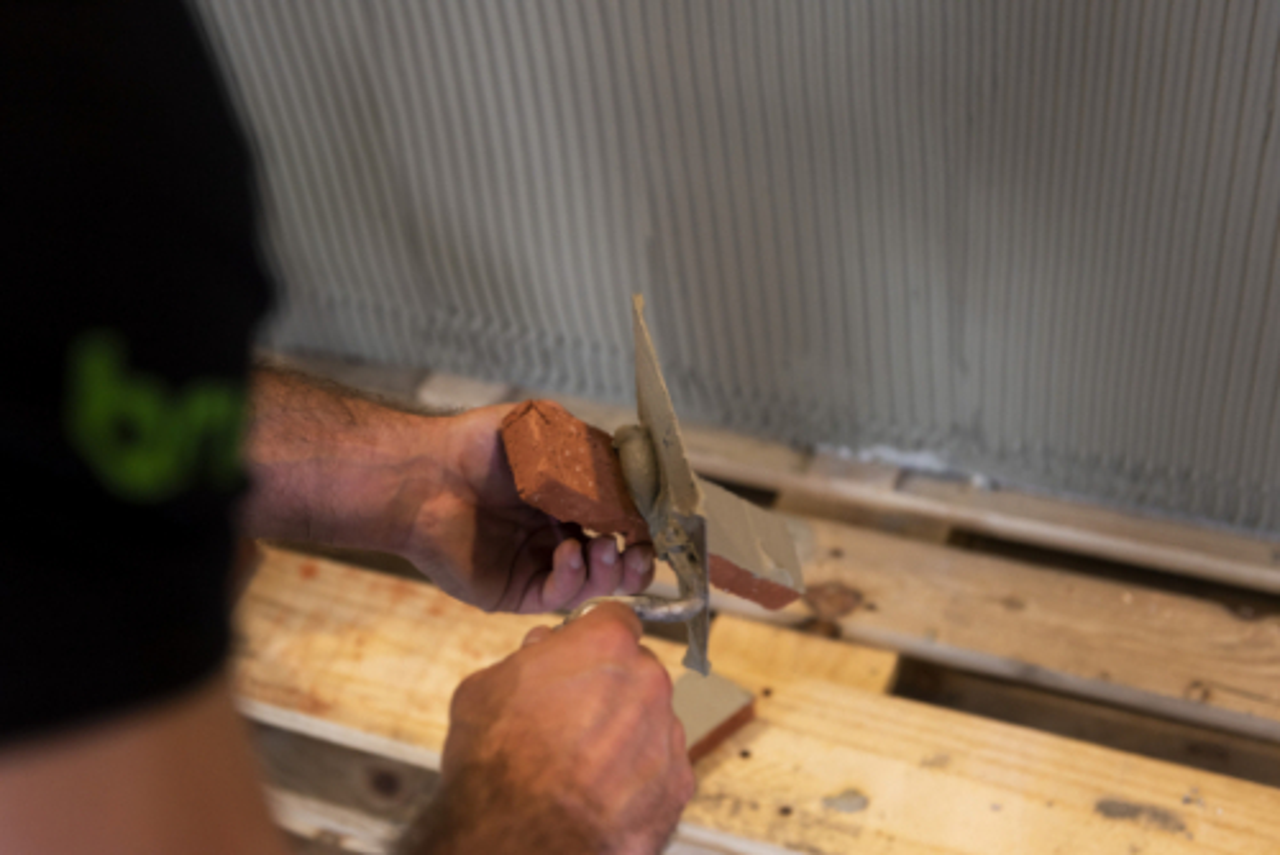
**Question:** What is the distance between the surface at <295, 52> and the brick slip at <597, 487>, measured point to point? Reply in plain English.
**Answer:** Roughly 56.4 cm in a straight line.

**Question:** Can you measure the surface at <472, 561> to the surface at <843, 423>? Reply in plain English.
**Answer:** approx 39.1 cm

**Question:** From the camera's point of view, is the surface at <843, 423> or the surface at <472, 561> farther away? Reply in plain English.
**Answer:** Farther: the surface at <843, 423>

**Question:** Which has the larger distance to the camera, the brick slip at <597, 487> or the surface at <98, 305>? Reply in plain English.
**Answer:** The brick slip at <597, 487> lies farther out.

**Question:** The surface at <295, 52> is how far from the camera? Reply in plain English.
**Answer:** Roughly 137.8 cm from the viewpoint.

